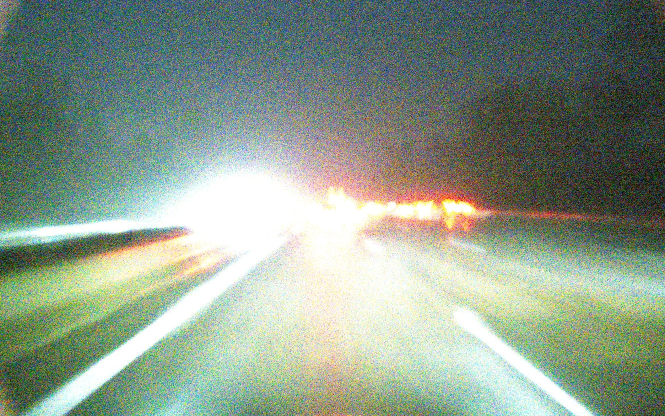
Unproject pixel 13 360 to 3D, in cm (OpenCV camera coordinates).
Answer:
(-317, 144, 573)

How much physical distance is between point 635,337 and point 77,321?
685cm

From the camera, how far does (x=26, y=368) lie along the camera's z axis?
550cm

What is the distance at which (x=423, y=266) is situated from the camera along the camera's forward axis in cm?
1443

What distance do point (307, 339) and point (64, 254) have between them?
4460 mm

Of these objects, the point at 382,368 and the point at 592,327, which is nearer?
the point at 382,368

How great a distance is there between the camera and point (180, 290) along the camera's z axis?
416 inches

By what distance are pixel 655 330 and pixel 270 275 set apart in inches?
303

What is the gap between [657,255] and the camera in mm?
18173

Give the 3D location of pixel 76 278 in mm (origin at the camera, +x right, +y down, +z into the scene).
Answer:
(-3408, 890, 7682)

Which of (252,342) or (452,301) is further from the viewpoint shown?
(452,301)

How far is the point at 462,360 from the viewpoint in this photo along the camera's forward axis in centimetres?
582

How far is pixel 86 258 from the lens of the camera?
8170 mm

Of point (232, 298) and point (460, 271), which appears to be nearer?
point (232, 298)

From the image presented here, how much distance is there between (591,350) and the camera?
6.15m

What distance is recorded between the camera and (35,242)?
32.4ft

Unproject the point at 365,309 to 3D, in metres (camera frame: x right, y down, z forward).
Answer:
(0.49, 1.44, 8.57)

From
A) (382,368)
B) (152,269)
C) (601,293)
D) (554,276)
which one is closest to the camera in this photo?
(382,368)

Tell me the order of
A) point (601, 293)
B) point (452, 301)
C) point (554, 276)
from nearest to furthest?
point (452, 301) → point (601, 293) → point (554, 276)

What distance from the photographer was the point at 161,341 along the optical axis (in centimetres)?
661

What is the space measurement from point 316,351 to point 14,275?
3.38 metres

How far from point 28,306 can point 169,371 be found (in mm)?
2219

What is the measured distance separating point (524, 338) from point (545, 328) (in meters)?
0.90
